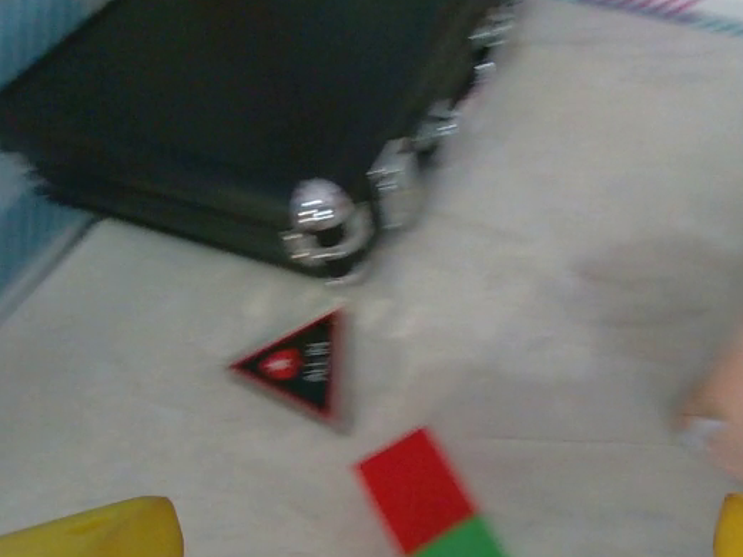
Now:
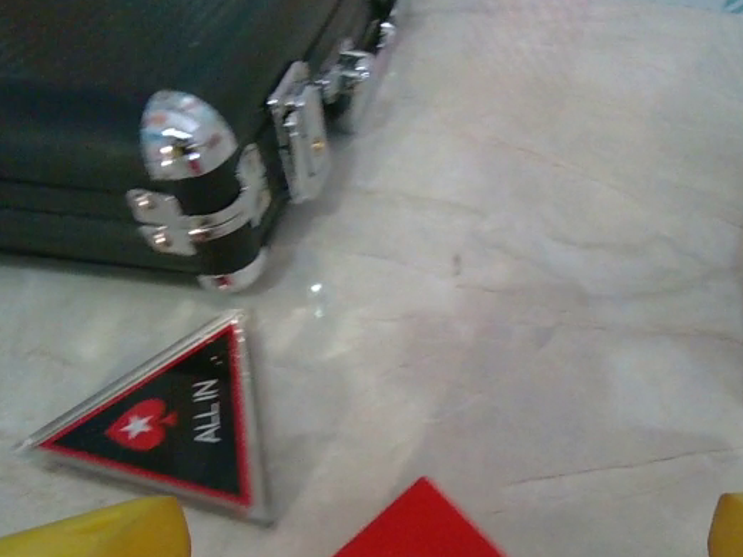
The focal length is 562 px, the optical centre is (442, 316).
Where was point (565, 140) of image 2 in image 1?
[608, 182]
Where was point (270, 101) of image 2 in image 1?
[375, 172]
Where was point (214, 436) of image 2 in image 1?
[320, 377]
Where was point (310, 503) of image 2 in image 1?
[369, 425]
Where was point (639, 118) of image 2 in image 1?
[679, 166]
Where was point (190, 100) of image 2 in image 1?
[322, 183]
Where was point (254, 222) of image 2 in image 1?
[361, 249]
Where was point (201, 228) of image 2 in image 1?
[324, 254]
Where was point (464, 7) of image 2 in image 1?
[561, 37]
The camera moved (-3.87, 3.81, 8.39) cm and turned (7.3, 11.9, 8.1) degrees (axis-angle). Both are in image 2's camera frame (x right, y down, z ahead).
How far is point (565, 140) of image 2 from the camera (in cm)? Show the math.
Match in image 1: (608, 182)
Lens distortion: small
With the camera's turn undone = (608, 182) rotated by (-7.3, -11.9, -8.1) degrees = (470, 246)
Disparity in y = 246 − 140 = 106 px
Pixels from centre = 246 − 316 = -70 px
Depth = (focal length × move down − pixels from centre × move ahead) / disparity = (562 × 3.81 − (-70) × 8.39) / 106 = (2141.22 − (-587.3)) / 106 = 2728.52 / 106 = 25.7 cm
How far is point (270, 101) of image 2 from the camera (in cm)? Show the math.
Match in image 1: (375, 172)
Lens distortion: small
With the camera's turn undone = (375, 172) rotated by (-7.3, -11.9, -8.1) degrees = (240, 260)
Disparity in y = 260 − 101 = 159 px
Pixels from centre = 260 − 316 = -56 px
Depth = (focal length × move down − pixels from centre × move ahead) / disparity = (562 × 3.81 − (-56) × 8.39) / 159 = (2141.22 − (-469.84)) / 159 = 2611.06 / 159 = 16.4 cm
